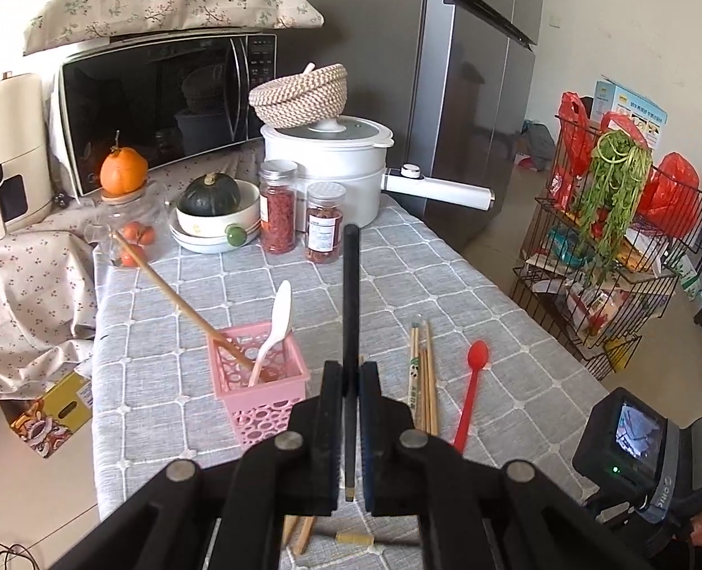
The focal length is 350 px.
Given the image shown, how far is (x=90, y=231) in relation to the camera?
0.509m

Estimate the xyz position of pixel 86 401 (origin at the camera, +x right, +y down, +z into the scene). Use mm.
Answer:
(-567, 250, 552)

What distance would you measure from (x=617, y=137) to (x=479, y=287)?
0.343 metres

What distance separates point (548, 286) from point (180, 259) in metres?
0.728

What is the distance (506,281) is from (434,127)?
0.642 meters

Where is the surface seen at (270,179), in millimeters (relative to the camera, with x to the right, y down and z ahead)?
(-120, -156, 487)

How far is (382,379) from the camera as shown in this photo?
1.280ft

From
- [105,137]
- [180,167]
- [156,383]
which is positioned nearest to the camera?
[156,383]

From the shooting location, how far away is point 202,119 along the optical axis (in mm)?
587

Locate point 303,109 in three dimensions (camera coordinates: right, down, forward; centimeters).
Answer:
(-7.6, -28.2, 50.3)

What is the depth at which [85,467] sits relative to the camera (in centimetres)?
48.2

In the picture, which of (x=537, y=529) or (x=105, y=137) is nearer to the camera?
(x=537, y=529)

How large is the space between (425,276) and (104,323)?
497mm

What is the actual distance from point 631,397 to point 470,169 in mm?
853

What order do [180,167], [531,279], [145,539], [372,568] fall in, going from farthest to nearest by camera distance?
[531,279], [180,167], [372,568], [145,539]

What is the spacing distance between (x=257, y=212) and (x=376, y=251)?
0.213m

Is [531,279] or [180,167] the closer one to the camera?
[180,167]

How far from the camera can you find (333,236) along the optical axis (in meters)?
0.530

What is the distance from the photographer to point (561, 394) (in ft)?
1.196

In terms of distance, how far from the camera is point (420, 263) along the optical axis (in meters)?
0.577

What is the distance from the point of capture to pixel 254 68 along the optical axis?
596 millimetres

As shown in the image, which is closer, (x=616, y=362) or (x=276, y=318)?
(x=276, y=318)

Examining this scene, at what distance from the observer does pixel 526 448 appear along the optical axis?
12.21 inches
